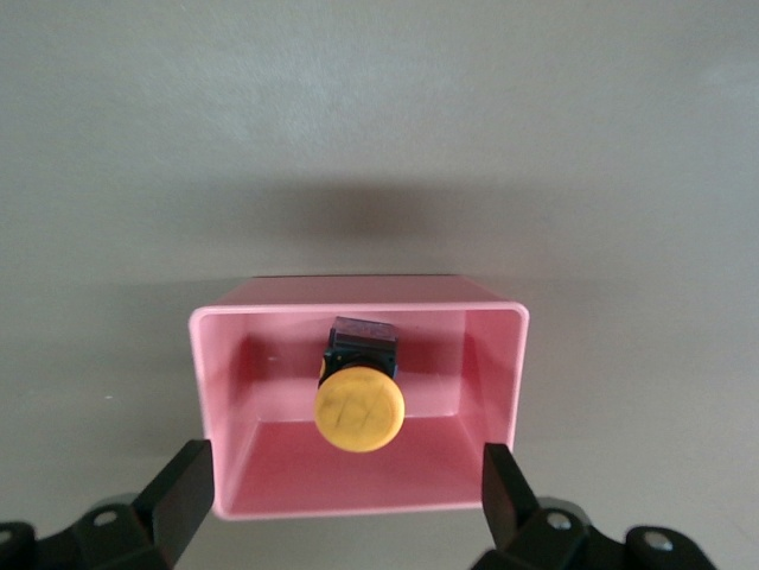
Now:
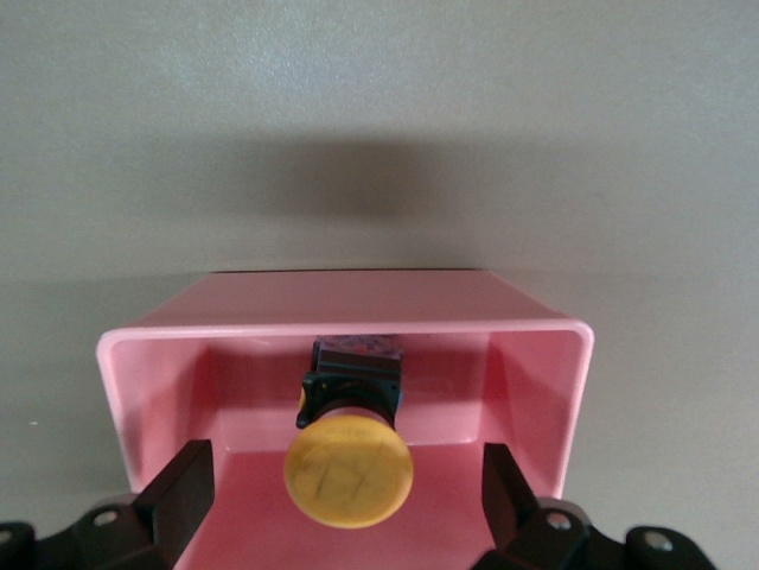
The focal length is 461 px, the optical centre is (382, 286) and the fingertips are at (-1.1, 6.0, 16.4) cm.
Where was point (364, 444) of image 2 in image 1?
[370, 386]
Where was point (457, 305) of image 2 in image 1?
[433, 296]
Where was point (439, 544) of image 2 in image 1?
[427, 482]
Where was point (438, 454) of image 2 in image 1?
[426, 424]
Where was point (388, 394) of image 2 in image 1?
[386, 364]
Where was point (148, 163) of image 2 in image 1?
[210, 196]
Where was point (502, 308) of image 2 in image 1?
[464, 295]
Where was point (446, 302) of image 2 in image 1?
[426, 294]
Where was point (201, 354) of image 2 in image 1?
[243, 339]
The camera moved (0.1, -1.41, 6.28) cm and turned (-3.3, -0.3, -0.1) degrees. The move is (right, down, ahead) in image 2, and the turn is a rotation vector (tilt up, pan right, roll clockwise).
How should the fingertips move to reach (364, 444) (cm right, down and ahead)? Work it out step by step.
Match in image 1: (370, 386)
Lens distortion: small
Corrected for the turn = (370, 386) rotated by (3.3, 0.3, 0.1) degrees = (372, 358)
Shift in y = 358 - 444 = -86 px
Pixels from centre = 358 - 286 = 72 px
Depth = (focal length * move down - pixels from centre * move ahead) / shift = (461 * (-1.41) - 72 * 6.28) / (-86) = (-650.01 - 452.16) / (-86) = -1102.17 / (-86) = 12.8 cm
Right of the camera = (x - centre x) * depth / focal length = (364 - 382) * 12.8 / 461 = -0.5 cm
Down from the camera = (y - centre y) * depth / focal length = (444 - 286) * 12.8 / 461 = 4.4 cm
Offset = (right, down, depth) - fingertips = (-0.5, 4.4, 12.8) - (-1.1, 6.0, 16.4) = (0.6, -1.6, -3.6) cm
Would closing now pinch that exact spot? no
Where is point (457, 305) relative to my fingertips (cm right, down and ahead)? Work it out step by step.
Match in image 1: (433, 296)
Lens distortion: small
Corrected for the turn = (433, 296) rotated by (3.3, 0.3, 0.1) degrees = (435, 270)
Shift in y = 270 - 305 = -35 px
Pixels from centre = 270 - 286 = -16 px
Depth = (focal length * move down - pixels from centre * move ahead) / shift = (461 * (-1.41) - (-16) * 6.28) / (-35) = (-650.01 - (-100.48)) / (-35) = -549.53 / (-35) = 15.7 cm
Right of the camera = (x - centre x) * depth / focal length = (457 - 382) * 15.7 / 461 = 2.6 cm
Down from the camera = (y - centre y) * depth / focal length = (305 - 286) * 15.7 / 461 = 0.6 cm
Offset = (right, down, depth) - fingertips = (2.6, 0.6, 15.7) - (-1.1, 6.0, 16.4) = (3.7, -5.4, -0.7) cm
Would closing now pinch that exact spot? no
